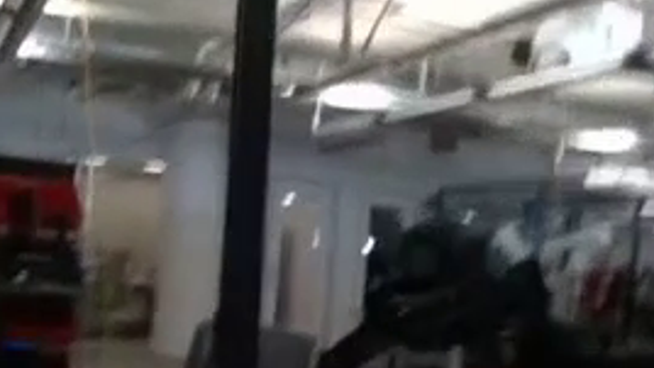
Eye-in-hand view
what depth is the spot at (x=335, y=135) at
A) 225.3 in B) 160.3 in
A
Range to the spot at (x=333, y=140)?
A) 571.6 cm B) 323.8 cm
A
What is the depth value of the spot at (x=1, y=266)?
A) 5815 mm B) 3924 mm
B
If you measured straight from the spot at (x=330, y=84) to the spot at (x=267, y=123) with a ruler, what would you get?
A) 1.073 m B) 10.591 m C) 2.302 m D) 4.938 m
D
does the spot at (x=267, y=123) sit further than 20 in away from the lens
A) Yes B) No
A
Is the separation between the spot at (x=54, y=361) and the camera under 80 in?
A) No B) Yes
A
